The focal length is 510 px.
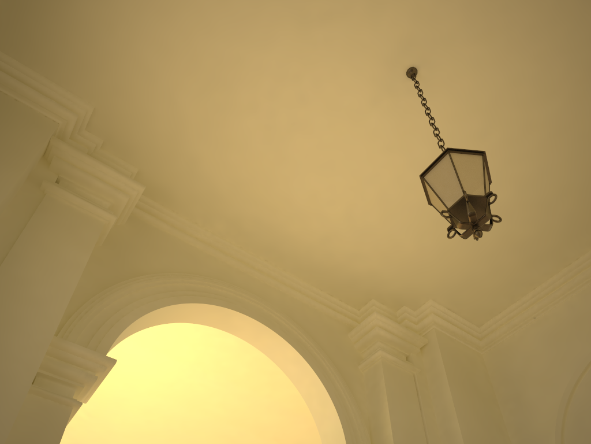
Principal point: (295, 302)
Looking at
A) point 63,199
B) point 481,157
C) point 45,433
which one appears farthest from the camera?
point 63,199

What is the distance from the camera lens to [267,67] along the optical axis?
4788 mm

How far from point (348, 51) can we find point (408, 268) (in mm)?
2826

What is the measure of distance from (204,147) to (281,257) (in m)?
1.70

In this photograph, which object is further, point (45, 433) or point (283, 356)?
point (283, 356)

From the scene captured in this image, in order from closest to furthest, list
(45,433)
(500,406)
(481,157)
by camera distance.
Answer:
1. (481,157)
2. (45,433)
3. (500,406)

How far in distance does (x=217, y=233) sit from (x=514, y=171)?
347 centimetres

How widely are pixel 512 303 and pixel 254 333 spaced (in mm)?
3656

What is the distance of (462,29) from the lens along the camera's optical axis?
4546mm

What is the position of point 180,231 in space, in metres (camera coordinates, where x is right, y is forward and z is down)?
(-1.35, 5.94, -0.84)

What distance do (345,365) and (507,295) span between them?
8.12ft

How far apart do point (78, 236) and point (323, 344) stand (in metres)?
3.14

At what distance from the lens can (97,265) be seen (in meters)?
4.96

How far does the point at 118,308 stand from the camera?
15.5ft

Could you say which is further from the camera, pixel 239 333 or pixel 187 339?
pixel 187 339

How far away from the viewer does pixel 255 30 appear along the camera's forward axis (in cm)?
456

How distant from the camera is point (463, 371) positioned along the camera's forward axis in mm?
6696

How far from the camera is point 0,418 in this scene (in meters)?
3.28

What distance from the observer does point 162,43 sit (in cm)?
464

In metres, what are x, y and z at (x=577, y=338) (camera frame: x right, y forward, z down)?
(3.45, 6.19, 0.44)

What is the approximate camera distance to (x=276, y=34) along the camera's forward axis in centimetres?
458

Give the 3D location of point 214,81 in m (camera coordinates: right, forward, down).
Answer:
(-0.78, 4.88, -2.13)

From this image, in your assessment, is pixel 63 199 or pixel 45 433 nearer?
pixel 45 433
